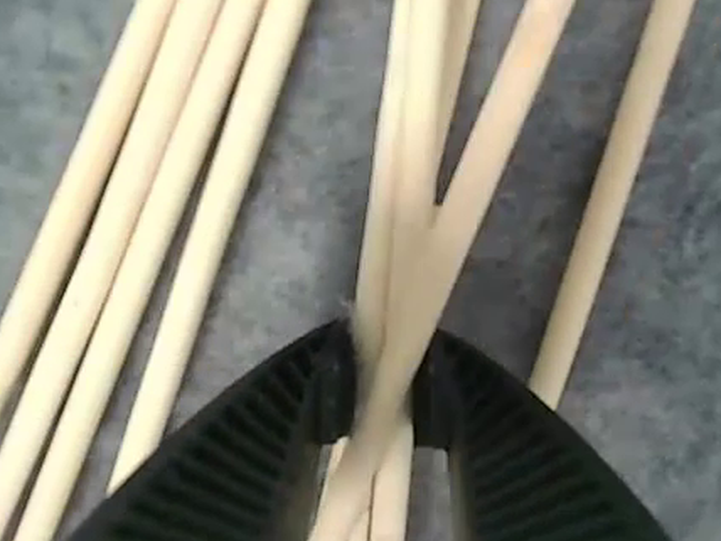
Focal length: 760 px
The range from the camera to the surface at (164, 179) is 12.7 cm.
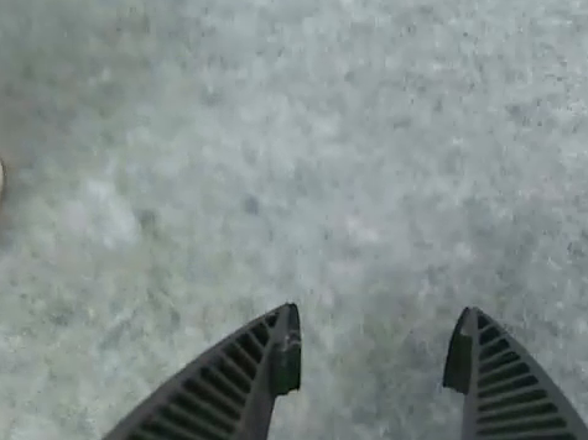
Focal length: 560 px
The range from the camera to the surface at (89, 289) is 21.9 cm.
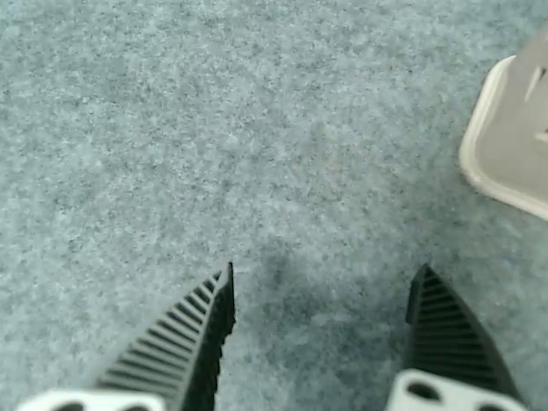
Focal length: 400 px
The range from the camera to the surface at (447, 212) is 14.2 cm.
